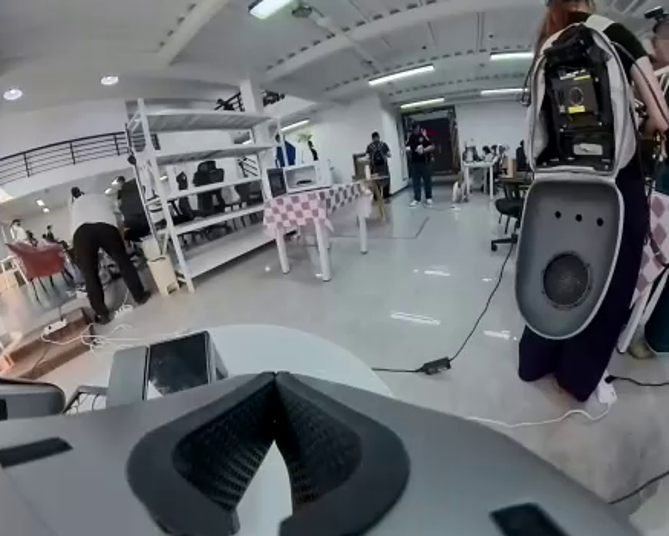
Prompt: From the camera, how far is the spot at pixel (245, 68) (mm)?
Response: Roughly 2847 mm.

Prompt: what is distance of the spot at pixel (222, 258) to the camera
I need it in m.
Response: Roughly 2.384 m.

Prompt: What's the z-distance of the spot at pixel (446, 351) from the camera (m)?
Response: Roughly 1.212 m.

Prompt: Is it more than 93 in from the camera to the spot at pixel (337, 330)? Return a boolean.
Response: False

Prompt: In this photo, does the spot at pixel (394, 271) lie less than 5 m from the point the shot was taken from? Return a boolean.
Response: True

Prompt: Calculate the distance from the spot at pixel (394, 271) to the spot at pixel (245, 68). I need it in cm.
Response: Roughly 378.7 cm.

